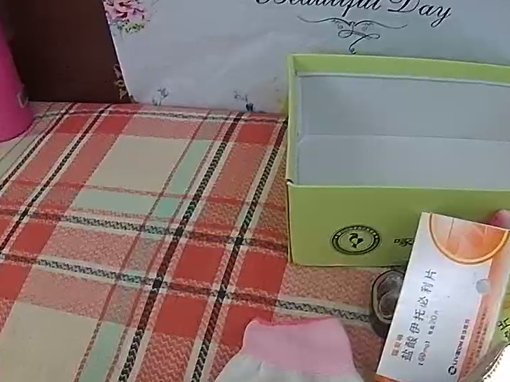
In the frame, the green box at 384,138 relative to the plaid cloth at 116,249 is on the right.
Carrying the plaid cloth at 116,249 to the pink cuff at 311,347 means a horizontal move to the right in the frame.
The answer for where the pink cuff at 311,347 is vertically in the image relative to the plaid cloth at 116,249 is down.
